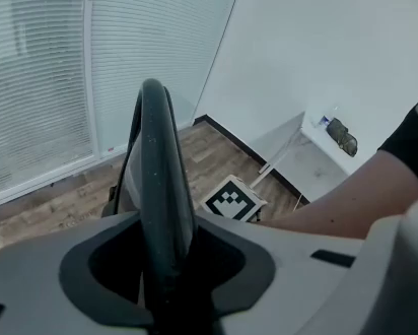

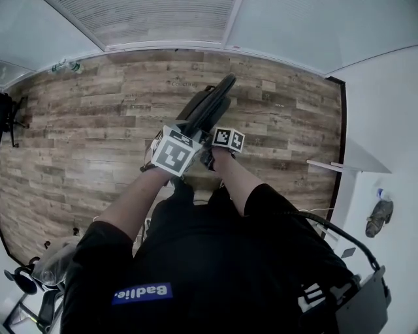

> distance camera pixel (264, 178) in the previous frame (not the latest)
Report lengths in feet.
Approx. 5.9 ft.
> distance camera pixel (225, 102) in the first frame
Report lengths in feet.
Approx. 5.4 ft.
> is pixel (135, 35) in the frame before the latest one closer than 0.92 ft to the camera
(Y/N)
N.
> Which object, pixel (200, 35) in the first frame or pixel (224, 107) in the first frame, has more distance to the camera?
Pixel (224, 107) in the first frame.
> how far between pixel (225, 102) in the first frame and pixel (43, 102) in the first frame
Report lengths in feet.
Approx. 5.4 ft.
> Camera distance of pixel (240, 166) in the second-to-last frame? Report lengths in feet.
Approx. 5.7 ft.
